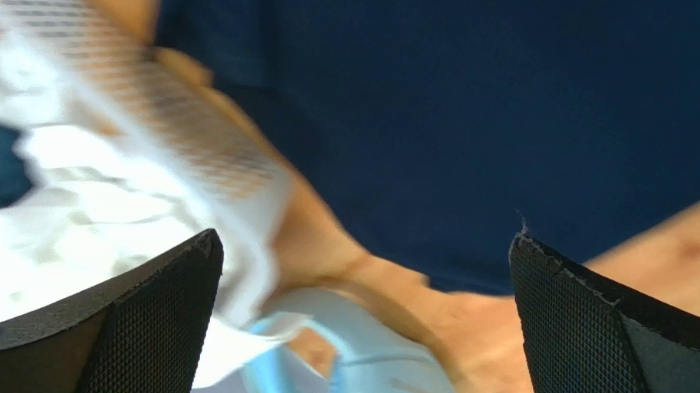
Query: Gust hitting the white basket located at <17, 2> on its outward-facing side: would it move right or left in the photo? Return JSON.
Result: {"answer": "right"}
Query: Which side of the frame, left or right, is free of the white basket located at <17, 2>? Return JSON.
Result: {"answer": "right"}
